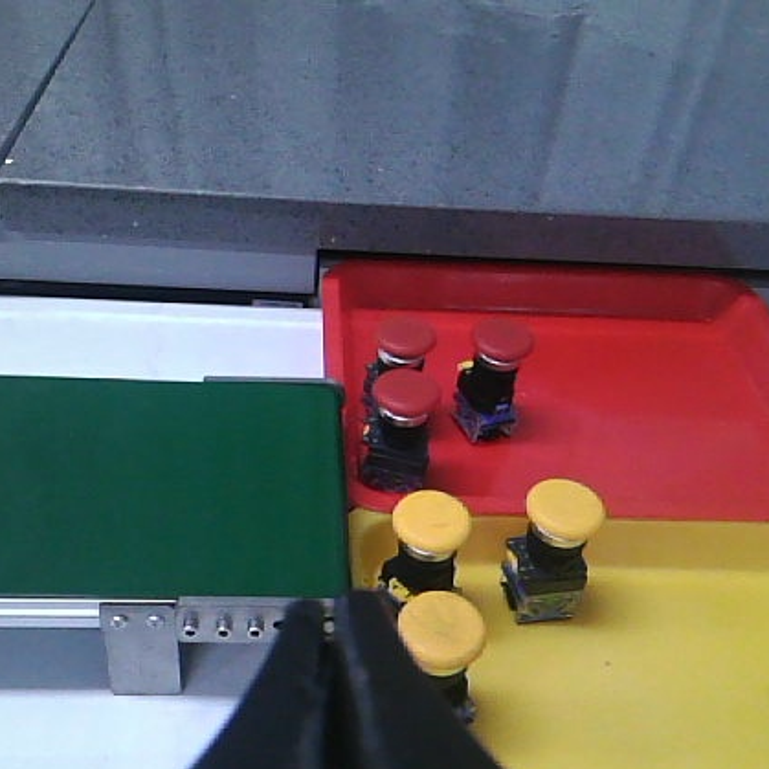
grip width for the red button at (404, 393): 3.5 centimeters
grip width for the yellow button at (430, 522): 3.5 centimeters
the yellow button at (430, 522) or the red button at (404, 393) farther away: the red button
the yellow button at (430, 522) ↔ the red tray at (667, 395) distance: 27.8 centimeters
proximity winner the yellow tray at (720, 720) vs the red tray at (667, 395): the yellow tray
